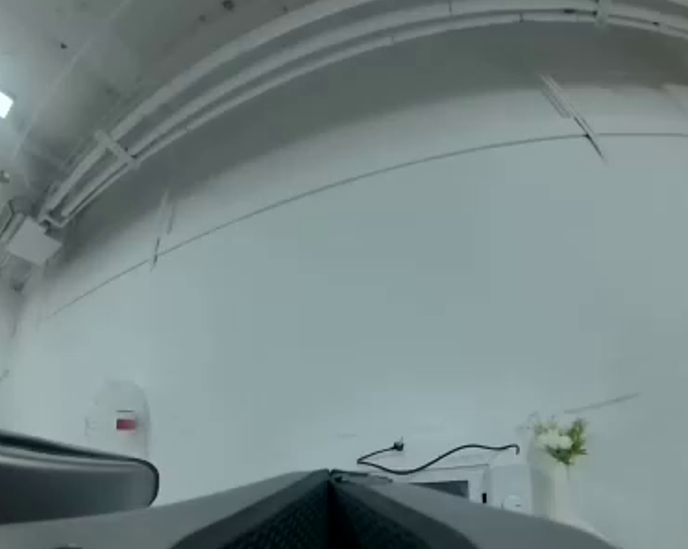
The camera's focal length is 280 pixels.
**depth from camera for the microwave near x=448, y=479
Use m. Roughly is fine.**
About 0.50 meters from the camera.

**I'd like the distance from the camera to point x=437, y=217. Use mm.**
Roughly 1215 millimeters from the viewpoint.

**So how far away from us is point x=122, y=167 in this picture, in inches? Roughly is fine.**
Close to 76 inches.

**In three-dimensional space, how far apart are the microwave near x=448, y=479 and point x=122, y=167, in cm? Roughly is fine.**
Somewhere around 286 centimeters.

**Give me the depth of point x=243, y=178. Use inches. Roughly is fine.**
Roughly 73 inches.

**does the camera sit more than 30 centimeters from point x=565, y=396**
yes

